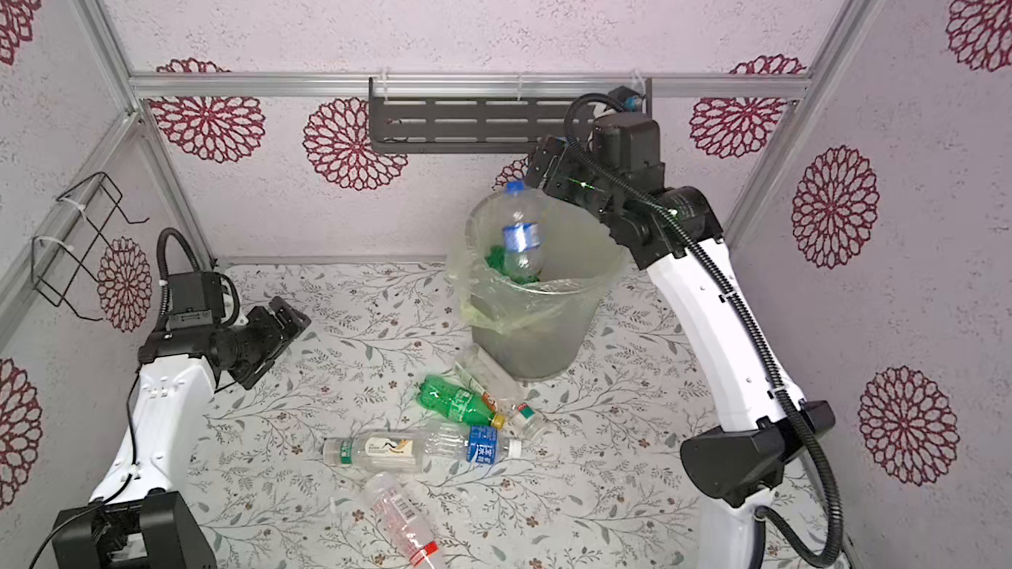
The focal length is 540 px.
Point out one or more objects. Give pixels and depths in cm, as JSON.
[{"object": "clear bottle red cap", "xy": [410, 529], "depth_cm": 80.8}]
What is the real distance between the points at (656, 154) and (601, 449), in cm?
56.6
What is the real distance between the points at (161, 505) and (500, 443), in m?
0.566
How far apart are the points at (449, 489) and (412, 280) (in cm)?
48.1
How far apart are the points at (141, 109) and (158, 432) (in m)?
0.716
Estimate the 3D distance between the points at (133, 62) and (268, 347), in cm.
58.2
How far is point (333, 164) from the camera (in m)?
1.092
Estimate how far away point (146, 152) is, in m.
1.026
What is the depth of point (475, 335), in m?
1.084
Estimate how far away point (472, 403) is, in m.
0.955
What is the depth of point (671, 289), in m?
0.537
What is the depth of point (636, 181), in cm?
55.5
